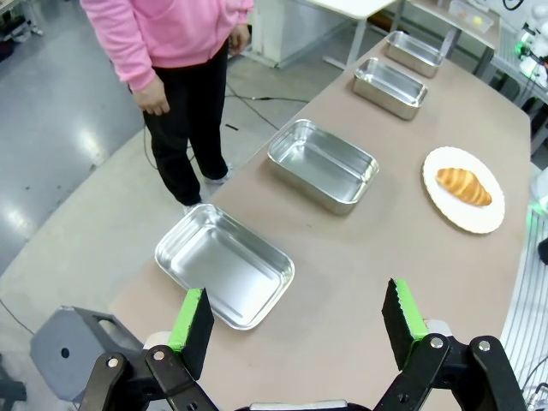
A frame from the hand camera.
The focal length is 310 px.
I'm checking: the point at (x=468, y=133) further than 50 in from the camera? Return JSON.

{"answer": false}

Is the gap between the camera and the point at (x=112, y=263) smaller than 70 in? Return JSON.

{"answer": true}

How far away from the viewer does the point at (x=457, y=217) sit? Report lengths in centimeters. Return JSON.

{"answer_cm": 54.9}

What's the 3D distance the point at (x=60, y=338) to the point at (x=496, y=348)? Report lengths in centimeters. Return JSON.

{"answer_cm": 109.2}

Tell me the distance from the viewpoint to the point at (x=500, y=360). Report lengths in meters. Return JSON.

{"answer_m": 0.073}

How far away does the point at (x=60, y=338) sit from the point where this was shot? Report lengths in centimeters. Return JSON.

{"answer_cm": 77.0}

